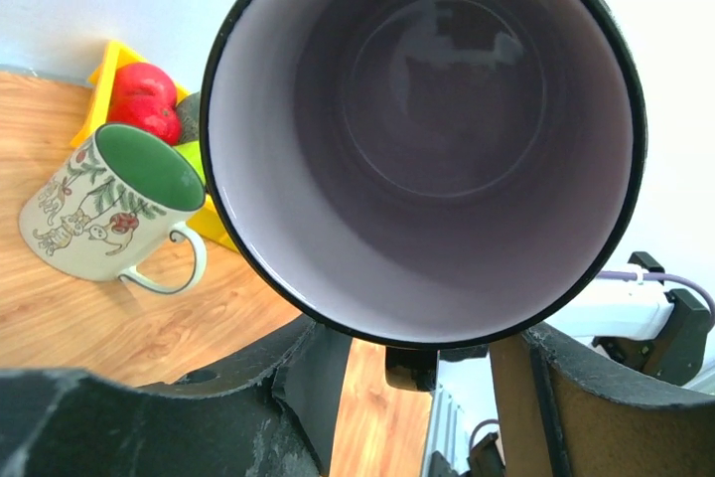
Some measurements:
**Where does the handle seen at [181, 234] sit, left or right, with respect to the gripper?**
left

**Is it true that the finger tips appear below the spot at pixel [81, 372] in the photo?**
no

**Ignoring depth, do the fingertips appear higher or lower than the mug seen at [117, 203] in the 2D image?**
lower

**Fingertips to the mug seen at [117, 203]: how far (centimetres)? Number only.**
32.1

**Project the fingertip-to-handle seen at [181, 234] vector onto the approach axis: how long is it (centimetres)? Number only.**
17.0

